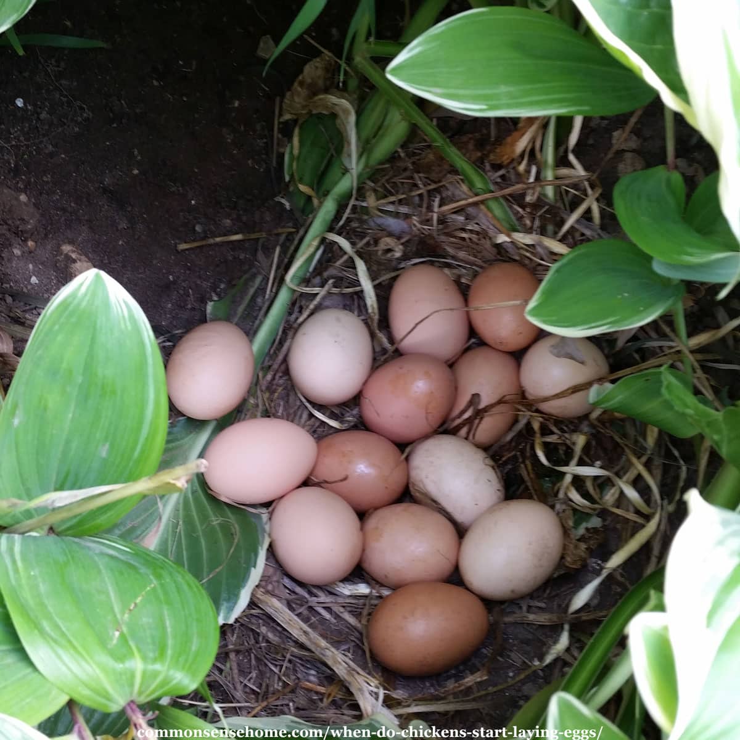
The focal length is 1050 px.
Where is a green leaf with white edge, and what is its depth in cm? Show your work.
Location: (514, 67)
Endpoints: (399, 54), (654, 94)
Size in the image = sqrt((654 - 399)^2 + (94 - 54)^2) = 258 px
Physical size ≈ 9.6 cm
Distance from the camera = focal length * physical size / size in the image = 1050 * 9.6 / 258 = 39.1 cm
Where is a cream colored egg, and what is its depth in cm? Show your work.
Location: (510, 550)
Endpoints: (467, 586), (554, 513)
Size in the image = sqrt((554 - 467)^2 + (586 - 513)^2) = 114 px
Physical size ≈ 5.4 cm
Distance from the camera = focal length * physical size / size in the image = 1050 * 5.4 / 114 = 49.7 cm
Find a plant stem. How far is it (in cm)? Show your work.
Location: (437, 140)
Endpoints: (359, 56), (517, 226)
Size in the image = sqrt((517 - 359)^2 + (226 - 56)^2) = 232 px
Physical size ≈ 11.4 cm
Distance from the camera = focal length * physical size / size in the image = 1050 * 11.4 / 232 = 51.6 cm
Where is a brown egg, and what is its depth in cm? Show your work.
Location: (427, 629)
Endpoints: (367, 642), (488, 615)
Size in the image = sqrt((488 - 367)^2 + (642 - 615)^2) = 124 px
Physical size ≈ 5.7 cm
Distance from the camera = focal length * physical size / size in the image = 1050 * 5.7 / 124 = 48.3 cm
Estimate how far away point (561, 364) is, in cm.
51.0
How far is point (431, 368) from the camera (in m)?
0.53
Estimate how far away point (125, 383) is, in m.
0.36
